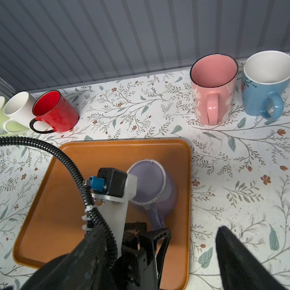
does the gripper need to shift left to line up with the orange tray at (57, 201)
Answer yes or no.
yes
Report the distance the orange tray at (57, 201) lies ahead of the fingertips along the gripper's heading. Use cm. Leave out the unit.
23.0
